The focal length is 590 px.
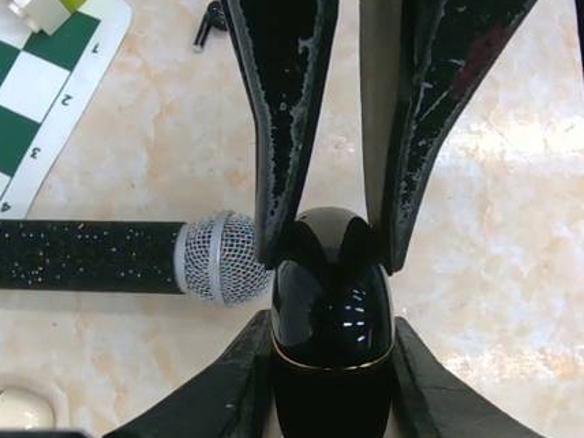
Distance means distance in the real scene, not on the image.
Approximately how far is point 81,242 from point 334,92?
16.7cm

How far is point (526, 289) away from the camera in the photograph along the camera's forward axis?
32.1 cm

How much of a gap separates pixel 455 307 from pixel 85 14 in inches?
11.38

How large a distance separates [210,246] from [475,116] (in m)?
0.173

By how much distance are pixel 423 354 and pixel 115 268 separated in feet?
0.762

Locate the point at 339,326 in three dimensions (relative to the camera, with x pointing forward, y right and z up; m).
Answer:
(0.099, 0.008, -0.018)

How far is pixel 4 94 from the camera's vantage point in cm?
37.9

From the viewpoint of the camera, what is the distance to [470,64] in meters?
0.088

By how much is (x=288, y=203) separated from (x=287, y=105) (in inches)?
0.85

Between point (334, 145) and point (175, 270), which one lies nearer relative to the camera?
point (175, 270)

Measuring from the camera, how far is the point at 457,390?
0.306 feet

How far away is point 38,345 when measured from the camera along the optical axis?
34.6cm

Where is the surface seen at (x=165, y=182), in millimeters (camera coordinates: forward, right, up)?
(358, -74, 21)

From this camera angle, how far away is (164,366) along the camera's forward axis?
1.100ft

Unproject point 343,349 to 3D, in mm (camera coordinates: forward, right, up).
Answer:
(97, 9, -22)

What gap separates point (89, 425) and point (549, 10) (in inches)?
14.31

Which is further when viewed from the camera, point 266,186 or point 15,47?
point 15,47

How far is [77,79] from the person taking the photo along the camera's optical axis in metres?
0.376

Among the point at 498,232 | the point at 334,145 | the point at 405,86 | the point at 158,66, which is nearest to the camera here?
the point at 405,86

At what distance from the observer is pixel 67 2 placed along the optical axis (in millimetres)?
375

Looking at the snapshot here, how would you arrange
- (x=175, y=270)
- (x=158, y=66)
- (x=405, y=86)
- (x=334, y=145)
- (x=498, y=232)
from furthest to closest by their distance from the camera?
(x=158, y=66), (x=334, y=145), (x=498, y=232), (x=175, y=270), (x=405, y=86)

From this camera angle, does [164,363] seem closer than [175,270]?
No

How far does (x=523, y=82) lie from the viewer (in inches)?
13.63
